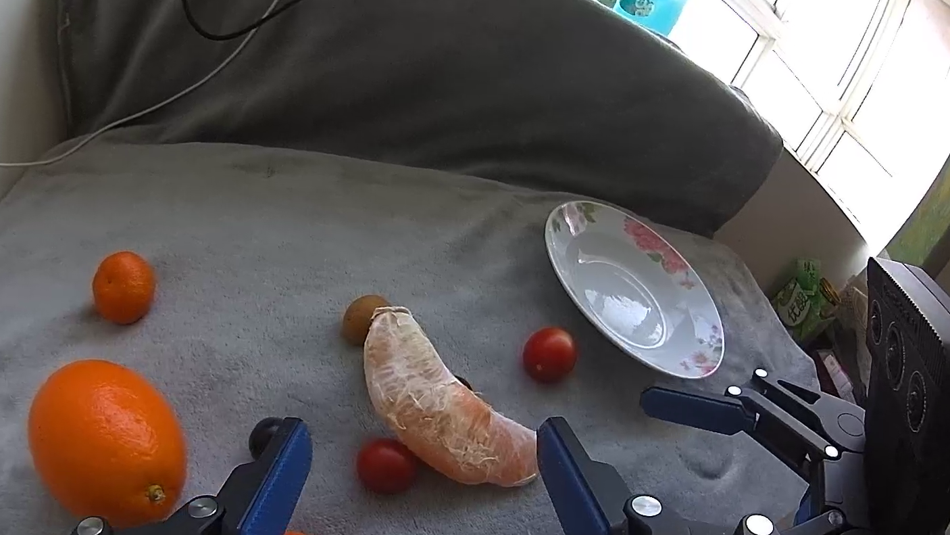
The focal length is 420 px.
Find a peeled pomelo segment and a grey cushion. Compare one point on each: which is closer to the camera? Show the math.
Peeled pomelo segment: at (444, 408), depth ≈ 17.1 cm
Grey cushion: at (434, 49), depth ≈ 28.4 cm
Depths: 17.1 < 28.4
Closer to the camera: peeled pomelo segment
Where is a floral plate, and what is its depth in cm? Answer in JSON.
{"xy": [633, 296], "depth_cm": 31.4}
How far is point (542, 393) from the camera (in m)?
0.230
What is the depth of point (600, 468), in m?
0.089
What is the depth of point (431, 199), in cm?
31.1
